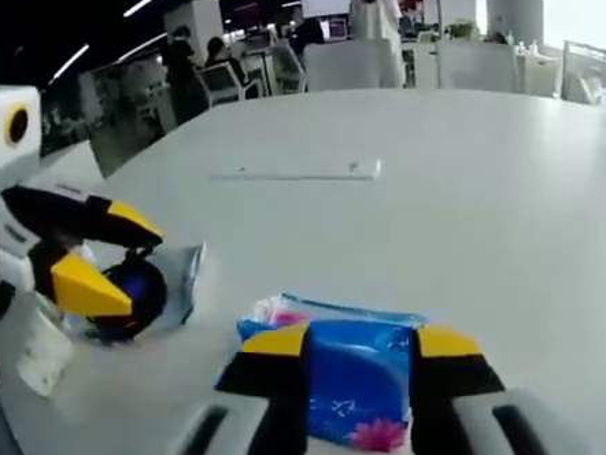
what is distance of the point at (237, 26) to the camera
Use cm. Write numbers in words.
Three hundred three centimetres
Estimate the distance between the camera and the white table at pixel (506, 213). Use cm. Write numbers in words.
Twenty-eight centimetres
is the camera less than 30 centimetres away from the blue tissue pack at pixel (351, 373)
Yes
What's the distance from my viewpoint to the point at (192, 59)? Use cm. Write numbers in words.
Two hundred eighty centimetres
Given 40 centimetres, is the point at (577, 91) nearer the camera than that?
No
